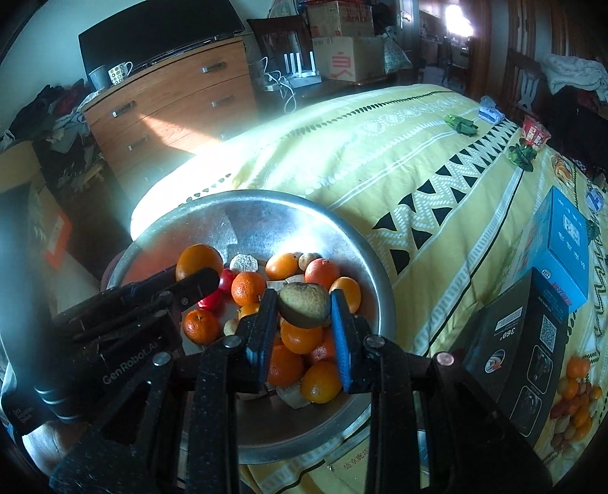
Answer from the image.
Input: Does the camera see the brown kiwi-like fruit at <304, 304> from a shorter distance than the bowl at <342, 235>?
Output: Yep
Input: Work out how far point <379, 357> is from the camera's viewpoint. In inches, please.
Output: 2.7 inches
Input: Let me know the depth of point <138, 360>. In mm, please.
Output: 71 millimetres
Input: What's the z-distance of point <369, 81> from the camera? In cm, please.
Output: 126.5 centimetres
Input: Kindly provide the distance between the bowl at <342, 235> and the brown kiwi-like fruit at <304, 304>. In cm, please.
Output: 15.5 centimetres
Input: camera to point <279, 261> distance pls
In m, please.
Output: 0.277 metres
